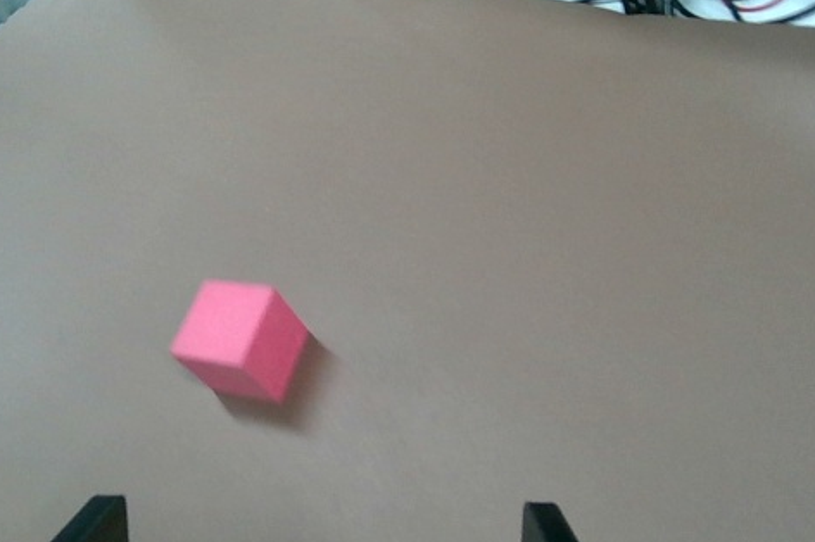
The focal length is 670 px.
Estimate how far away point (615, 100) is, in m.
0.516
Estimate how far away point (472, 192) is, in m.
0.514
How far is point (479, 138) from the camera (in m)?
0.542
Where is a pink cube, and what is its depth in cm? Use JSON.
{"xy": [242, 337], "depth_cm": 43.2}
